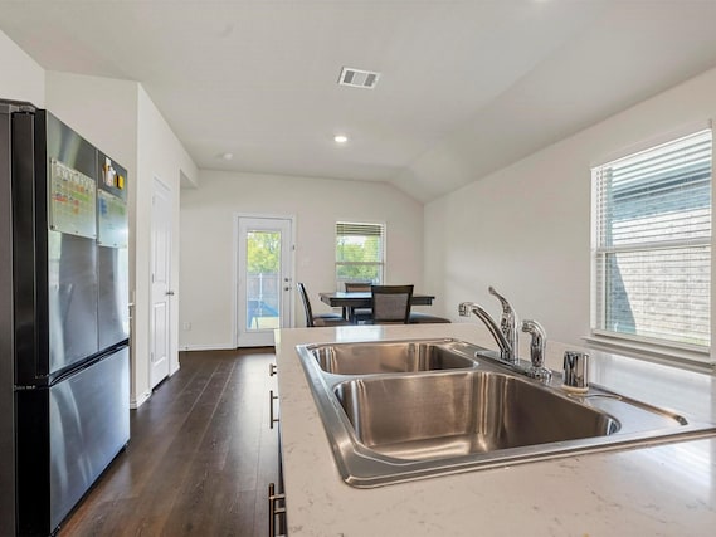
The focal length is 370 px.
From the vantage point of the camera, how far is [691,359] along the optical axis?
7.16ft

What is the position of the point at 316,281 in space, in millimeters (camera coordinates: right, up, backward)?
(-626, -193, -5763)

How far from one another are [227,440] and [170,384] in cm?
158

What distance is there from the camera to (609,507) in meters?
0.44

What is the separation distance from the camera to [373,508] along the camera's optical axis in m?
0.44

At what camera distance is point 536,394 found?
92 centimetres

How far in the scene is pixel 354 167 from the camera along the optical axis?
210 inches

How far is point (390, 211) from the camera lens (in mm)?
6165

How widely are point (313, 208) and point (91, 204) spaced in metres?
4.02

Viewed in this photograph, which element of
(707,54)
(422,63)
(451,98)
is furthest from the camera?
(451,98)

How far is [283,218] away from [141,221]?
107 inches

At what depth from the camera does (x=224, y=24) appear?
2315 mm

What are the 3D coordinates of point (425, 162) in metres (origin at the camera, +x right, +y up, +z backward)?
(0.91, 1.40, -4.94)

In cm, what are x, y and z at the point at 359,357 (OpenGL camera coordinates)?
(1, -35, -146)

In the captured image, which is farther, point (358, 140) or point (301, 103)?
point (358, 140)

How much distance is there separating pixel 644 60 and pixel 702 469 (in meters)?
2.59

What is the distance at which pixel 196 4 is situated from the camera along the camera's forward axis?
214cm

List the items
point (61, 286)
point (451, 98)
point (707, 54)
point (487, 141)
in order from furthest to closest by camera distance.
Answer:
point (487, 141), point (451, 98), point (707, 54), point (61, 286)

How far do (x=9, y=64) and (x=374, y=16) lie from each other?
2410mm

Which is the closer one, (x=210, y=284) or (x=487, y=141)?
(x=487, y=141)

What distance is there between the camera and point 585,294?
300 cm

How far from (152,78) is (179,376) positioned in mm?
2823

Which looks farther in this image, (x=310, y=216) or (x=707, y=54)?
(x=310, y=216)
